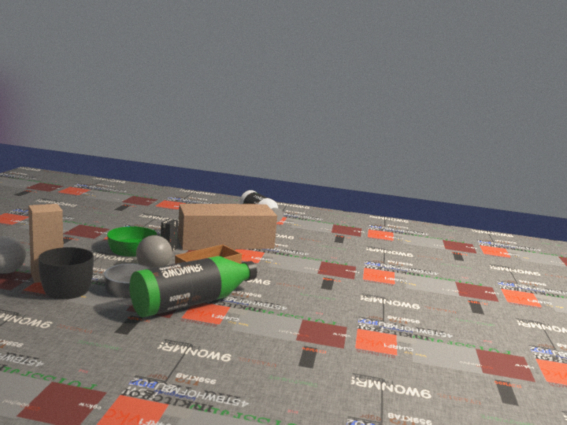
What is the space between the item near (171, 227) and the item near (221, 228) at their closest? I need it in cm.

0.9 cm

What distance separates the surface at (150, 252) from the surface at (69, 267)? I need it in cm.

14.0 cm

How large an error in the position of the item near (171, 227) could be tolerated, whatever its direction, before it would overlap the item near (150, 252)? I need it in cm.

4.6 cm

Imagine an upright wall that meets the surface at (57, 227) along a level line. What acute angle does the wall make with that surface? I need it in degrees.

0°

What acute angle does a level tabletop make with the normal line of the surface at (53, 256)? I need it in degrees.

1°

